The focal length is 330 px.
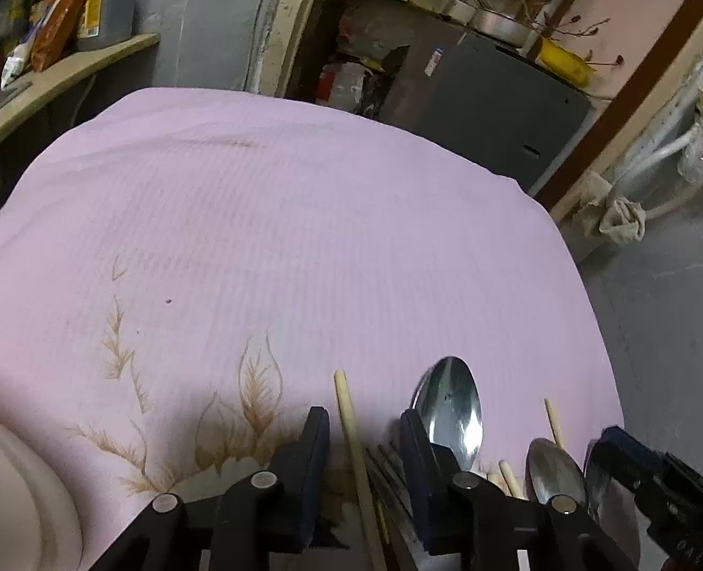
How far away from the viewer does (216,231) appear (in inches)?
5.95

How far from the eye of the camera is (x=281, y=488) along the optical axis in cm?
6.7

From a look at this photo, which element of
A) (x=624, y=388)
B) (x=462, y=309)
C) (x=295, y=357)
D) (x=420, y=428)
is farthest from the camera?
(x=624, y=388)

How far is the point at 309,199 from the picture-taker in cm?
18.4

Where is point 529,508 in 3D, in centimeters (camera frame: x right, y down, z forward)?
(4.5, 5.4, 5.9)

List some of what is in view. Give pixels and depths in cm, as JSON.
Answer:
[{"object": "spoon", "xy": [451, 400], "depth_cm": 12.7}, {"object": "chopstick", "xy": [355, 443], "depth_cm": 11.5}, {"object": "pink cloth", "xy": [289, 218], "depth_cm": 17.1}]

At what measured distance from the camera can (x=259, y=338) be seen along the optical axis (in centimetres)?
12.9

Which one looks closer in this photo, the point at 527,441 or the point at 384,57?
the point at 527,441

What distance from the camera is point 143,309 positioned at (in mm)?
118

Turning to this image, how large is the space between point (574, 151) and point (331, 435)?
858 mm

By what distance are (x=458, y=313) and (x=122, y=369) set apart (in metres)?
0.165

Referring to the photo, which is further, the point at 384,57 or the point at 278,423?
the point at 384,57

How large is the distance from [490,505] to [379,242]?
14.6 cm

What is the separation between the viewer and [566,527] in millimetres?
46

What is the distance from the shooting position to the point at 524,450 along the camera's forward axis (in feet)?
0.447

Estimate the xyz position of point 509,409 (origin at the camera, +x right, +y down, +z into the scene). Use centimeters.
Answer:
(8.2, 6.2, 14.8)

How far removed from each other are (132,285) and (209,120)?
14.5cm

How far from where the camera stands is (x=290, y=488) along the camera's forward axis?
6.8cm
